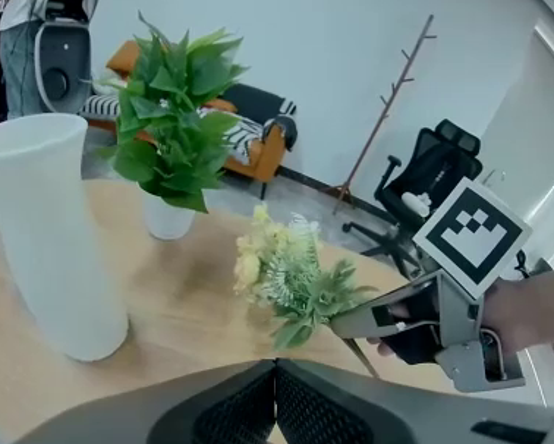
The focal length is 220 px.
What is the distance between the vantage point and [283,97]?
172.9 cm

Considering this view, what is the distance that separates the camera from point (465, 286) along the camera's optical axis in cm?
11.9

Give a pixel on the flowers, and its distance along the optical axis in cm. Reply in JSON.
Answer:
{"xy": [293, 273], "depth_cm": 23.6}

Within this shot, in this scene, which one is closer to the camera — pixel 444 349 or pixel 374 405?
pixel 374 405

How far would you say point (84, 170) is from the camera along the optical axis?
1.178 m

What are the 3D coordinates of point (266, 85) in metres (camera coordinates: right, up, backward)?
(-0.087, 1.129, -1.711)

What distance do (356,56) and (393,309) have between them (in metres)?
1.970

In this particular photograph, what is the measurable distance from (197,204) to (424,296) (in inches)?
11.52

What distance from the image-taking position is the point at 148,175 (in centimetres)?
27.9

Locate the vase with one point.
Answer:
(52, 238)

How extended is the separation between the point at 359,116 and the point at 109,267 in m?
1.950

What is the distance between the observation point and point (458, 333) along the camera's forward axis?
12.0cm

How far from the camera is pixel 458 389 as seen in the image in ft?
0.395

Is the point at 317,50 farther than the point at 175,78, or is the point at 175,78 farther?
the point at 317,50

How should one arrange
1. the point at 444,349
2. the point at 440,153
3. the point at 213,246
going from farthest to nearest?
the point at 440,153 > the point at 213,246 > the point at 444,349

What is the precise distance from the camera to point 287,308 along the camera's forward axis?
0.761 ft

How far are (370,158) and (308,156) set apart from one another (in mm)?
543

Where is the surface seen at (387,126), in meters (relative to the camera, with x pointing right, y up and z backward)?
(0.913, 0.809, -1.697)

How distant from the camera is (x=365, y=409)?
62mm
